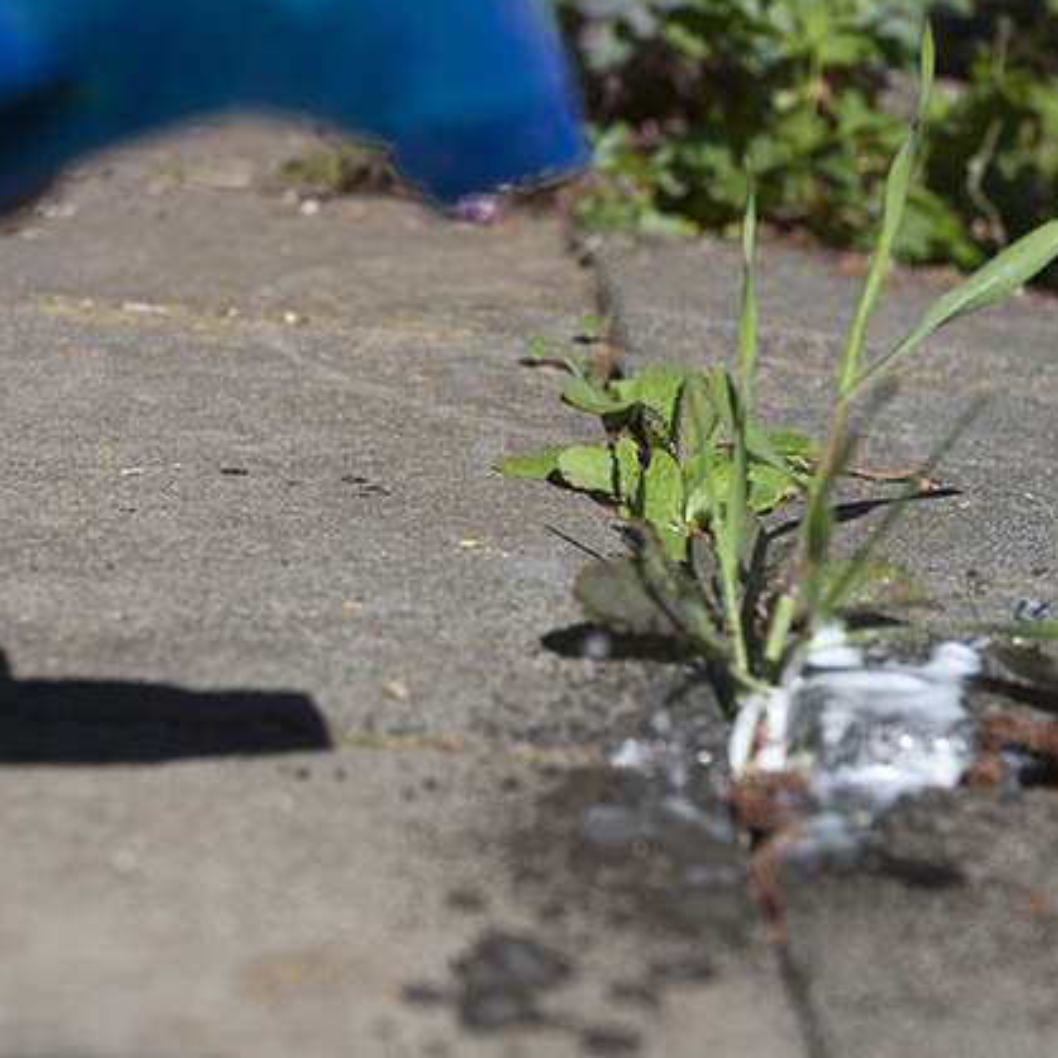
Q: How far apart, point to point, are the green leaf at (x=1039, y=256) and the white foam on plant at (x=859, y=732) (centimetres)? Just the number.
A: 9.7
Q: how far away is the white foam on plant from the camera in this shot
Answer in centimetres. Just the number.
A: 61.9
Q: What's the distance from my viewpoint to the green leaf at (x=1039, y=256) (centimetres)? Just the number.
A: 64.8
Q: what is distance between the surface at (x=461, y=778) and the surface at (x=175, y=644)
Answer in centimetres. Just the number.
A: 7.4
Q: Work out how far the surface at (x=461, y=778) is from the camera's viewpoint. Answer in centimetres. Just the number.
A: 59.3
